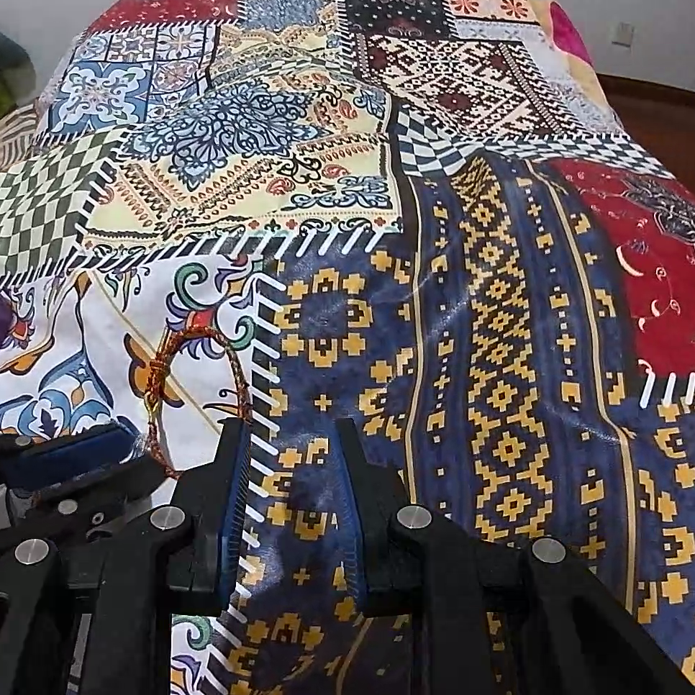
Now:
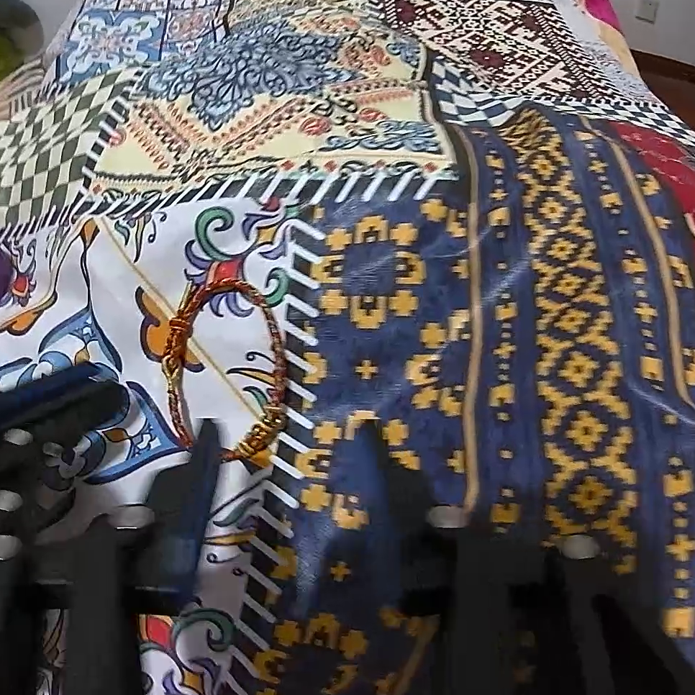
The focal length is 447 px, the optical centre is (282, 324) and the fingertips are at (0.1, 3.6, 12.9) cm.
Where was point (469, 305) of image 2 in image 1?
[414, 343]
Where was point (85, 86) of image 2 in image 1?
[76, 144]
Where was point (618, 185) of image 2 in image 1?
[552, 226]
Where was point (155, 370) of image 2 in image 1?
[140, 405]
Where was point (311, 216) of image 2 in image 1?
[274, 269]
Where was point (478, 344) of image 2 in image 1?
[420, 377]
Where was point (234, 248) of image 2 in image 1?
[208, 299]
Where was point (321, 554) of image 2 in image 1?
[284, 562]
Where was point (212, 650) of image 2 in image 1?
[192, 648]
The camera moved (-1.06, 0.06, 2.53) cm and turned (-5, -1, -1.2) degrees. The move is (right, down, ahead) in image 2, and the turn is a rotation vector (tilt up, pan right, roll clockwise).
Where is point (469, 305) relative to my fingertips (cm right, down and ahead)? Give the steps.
Same point in image 1: (414, 343)
Lens distortion: too large to triangulate
Depth ≈ 15.0 cm
Right of the camera ≈ 6.7 cm
Down from the camera ≈ -0.7 cm
From the fingertips = (right, down, depth) - fingertips = (6.7, -0.7, 15.0) - (0.1, 3.6, 12.9) = (6.6, -4.3, 2.1) cm
Between the fingers? no
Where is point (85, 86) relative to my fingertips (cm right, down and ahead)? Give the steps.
Same point in image 1: (76, 144)
Lens distortion: too large to triangulate
Depth ≈ 24.2 cm
Right of the camera ≈ -12.9 cm
Down from the camera ≈ -15.6 cm
From the fingertips = (right, down, depth) - fingertips = (-12.9, -15.6, 24.2) - (0.1, 3.6, 12.9) = (-13.0, -19.2, 11.3) cm
Between the fingers? no
